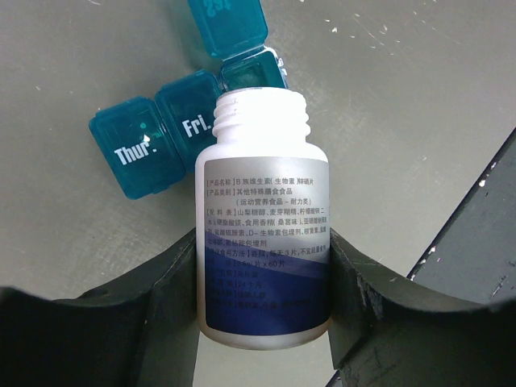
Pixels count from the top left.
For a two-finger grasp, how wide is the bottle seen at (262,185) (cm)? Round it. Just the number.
5
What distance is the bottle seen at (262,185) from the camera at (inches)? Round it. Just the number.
4
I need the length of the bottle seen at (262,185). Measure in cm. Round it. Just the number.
8
